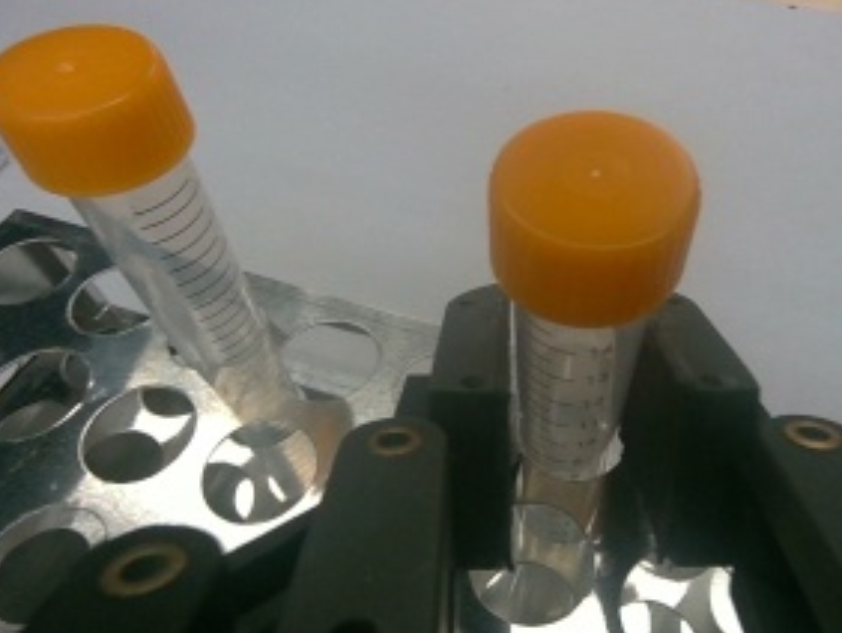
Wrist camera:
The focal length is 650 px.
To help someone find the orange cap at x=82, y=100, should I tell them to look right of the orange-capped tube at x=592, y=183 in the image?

No.

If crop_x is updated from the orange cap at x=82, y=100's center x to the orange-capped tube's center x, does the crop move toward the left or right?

Right.

